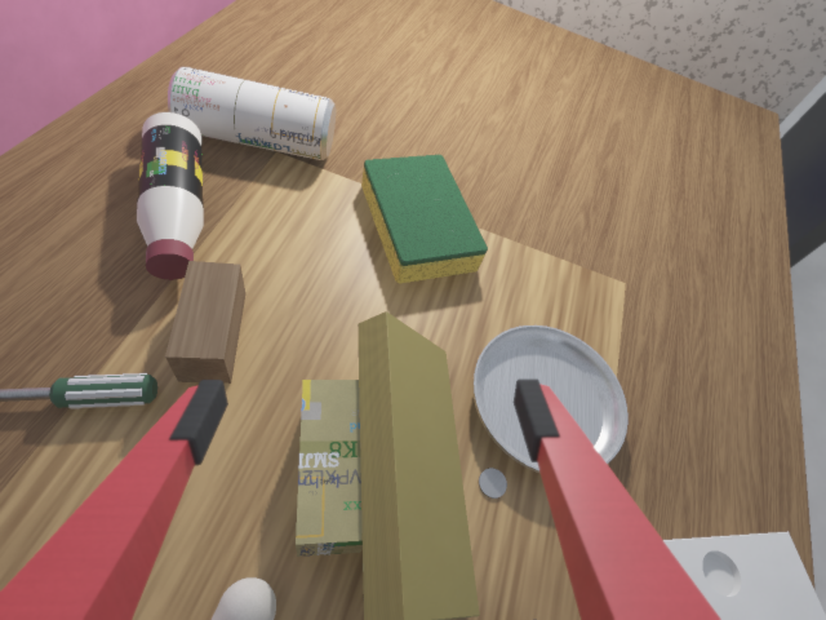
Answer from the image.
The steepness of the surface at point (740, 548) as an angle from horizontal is 0°.
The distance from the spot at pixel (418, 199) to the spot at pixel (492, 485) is 9 inches.
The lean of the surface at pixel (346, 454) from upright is 90°.
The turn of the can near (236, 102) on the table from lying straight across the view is 5°.
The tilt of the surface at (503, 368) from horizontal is 0°.
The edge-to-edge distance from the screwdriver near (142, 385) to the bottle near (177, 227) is 3 inches.
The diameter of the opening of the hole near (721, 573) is 1 inch.
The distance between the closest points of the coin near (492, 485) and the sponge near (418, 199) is 6 inches.
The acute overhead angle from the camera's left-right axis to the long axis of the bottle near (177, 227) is 77°.
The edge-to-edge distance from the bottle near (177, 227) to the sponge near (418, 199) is 5 inches.
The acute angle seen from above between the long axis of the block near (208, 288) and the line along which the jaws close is 88°.
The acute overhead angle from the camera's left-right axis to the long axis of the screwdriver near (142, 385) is 7°.
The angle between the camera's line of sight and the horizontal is 56°.
